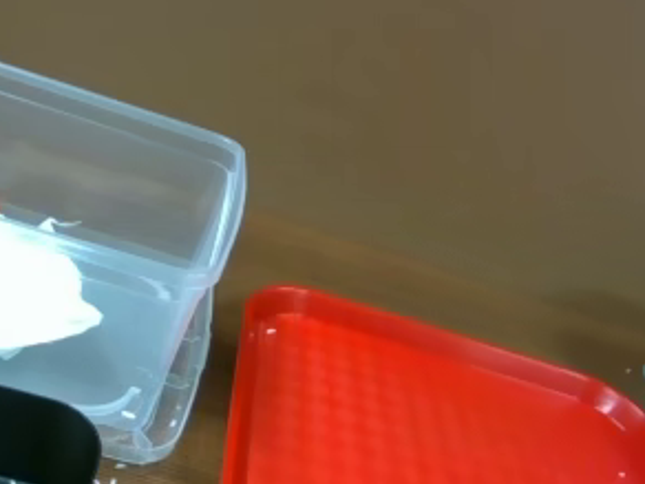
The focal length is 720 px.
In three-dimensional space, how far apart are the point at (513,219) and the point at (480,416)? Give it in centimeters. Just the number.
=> 23.2
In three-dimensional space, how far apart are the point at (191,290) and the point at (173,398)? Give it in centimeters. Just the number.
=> 9.5
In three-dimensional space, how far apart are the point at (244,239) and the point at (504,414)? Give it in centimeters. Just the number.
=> 23.4
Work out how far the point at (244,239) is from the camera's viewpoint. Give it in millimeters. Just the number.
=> 568
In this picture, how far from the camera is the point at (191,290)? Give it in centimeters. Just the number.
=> 28.7
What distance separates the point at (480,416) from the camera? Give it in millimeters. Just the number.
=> 462
